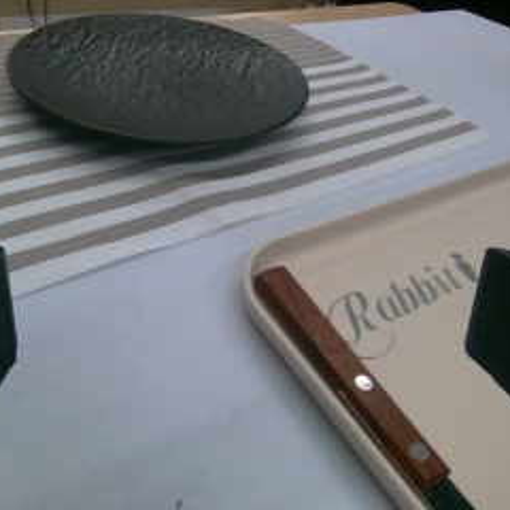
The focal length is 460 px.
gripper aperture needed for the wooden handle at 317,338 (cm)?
I'd put it at 1.5 centimetres.
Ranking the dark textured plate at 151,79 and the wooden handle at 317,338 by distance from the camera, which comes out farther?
The dark textured plate is deeper.
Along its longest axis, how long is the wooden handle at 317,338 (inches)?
3.7 inches.
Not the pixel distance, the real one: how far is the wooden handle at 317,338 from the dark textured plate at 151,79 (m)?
It comes to 0.240 metres.
